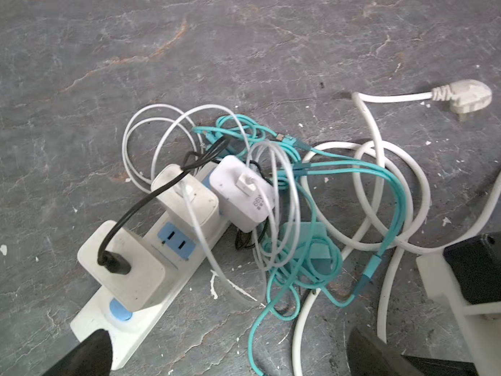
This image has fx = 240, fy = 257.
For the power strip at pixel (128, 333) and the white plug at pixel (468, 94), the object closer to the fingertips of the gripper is the power strip.
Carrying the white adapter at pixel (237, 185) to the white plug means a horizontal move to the right in the frame.
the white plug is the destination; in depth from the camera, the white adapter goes farther
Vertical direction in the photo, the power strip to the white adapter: up.
